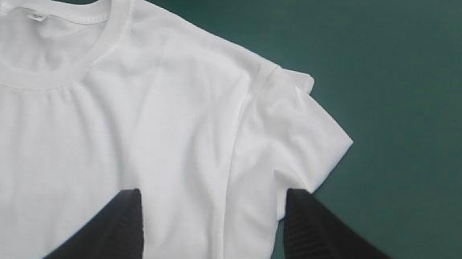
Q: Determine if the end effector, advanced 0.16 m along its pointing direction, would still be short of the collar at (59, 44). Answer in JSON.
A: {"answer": true}
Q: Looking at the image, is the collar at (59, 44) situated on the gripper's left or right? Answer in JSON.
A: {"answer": "left"}
